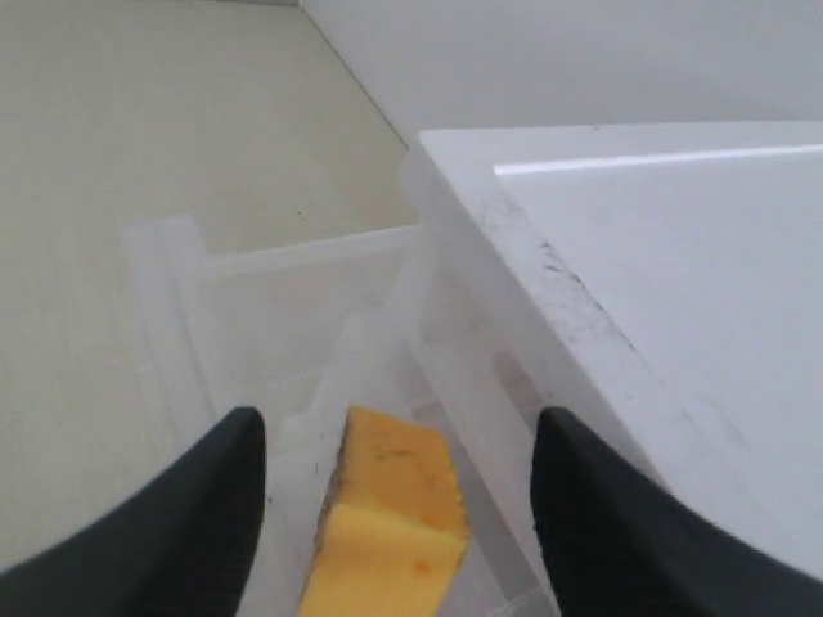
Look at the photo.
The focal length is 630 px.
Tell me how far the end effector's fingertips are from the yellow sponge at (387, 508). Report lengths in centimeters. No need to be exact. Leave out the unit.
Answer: 1
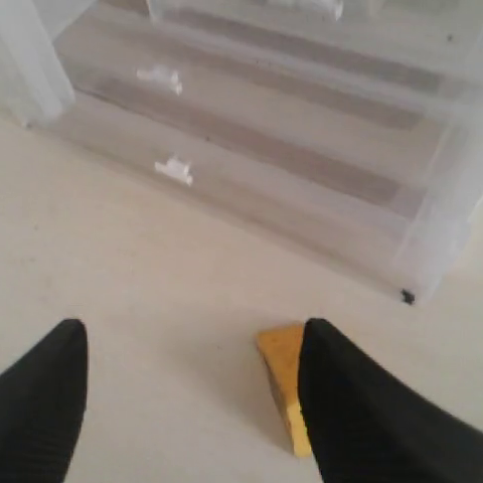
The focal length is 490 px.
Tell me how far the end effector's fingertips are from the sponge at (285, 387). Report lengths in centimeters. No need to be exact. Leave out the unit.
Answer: 15
